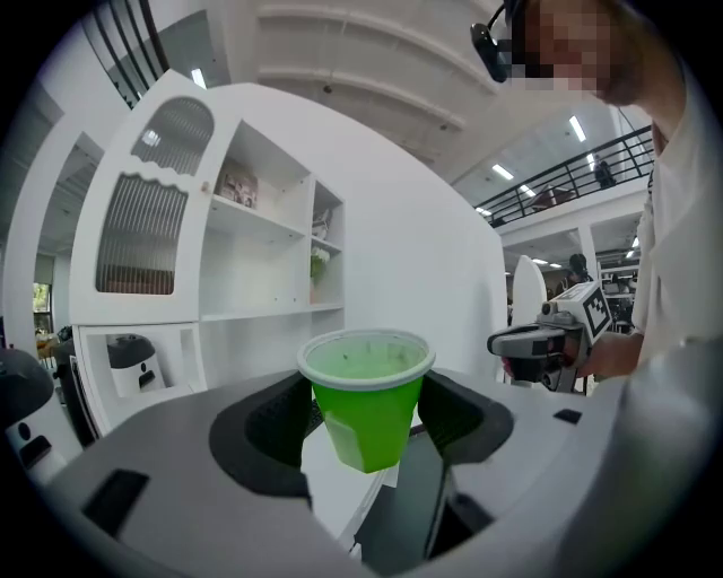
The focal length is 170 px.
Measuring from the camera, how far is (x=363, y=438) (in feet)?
0.23

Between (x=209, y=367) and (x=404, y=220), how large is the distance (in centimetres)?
162.5

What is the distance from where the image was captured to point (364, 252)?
1.09 m

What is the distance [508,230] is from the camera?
2885 mm

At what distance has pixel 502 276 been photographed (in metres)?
1.76

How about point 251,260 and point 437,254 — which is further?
point 437,254

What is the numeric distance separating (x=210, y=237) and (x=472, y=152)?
17.006 ft

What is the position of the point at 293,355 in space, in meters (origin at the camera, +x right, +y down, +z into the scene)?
(-0.449, 0.449, 1.033)

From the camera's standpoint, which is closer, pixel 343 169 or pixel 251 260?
pixel 251 260

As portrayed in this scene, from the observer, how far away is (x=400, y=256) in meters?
1.21

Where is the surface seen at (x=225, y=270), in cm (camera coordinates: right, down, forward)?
(-54.6, -6.6, 57.7)

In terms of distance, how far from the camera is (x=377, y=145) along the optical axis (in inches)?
50.07

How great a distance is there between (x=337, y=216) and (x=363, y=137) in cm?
94.3

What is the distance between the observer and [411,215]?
1298 mm

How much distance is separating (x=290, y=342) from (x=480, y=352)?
177.3 cm

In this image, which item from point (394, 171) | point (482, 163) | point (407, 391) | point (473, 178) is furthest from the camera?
point (473, 178)

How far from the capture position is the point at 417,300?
1225mm

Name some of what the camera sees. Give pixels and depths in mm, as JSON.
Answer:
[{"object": "cup", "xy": [367, 401], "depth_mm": 62}]
